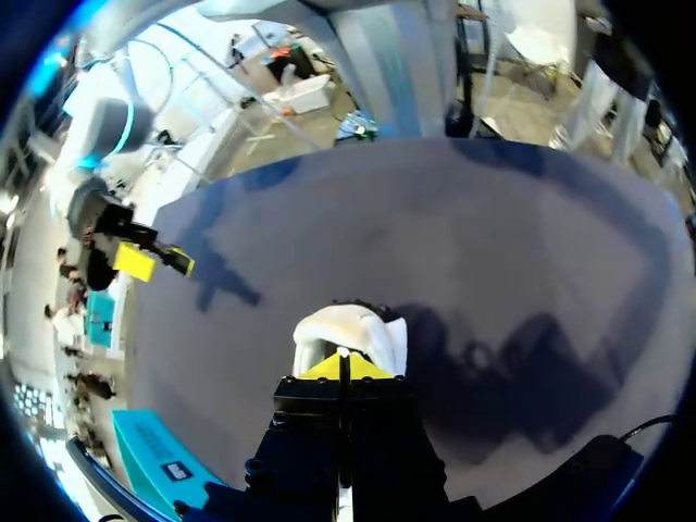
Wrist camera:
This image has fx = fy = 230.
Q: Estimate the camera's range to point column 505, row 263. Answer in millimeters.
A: Estimated at 215 mm.
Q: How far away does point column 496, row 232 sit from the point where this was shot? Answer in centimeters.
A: I'd estimate 22.8 cm.
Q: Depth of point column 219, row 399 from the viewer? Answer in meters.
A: 0.293 m.
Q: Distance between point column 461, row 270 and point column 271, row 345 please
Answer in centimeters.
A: Somewhere around 25.7 cm.
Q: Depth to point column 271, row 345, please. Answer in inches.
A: Close to 11.3 in.
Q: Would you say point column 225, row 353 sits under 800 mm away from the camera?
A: yes
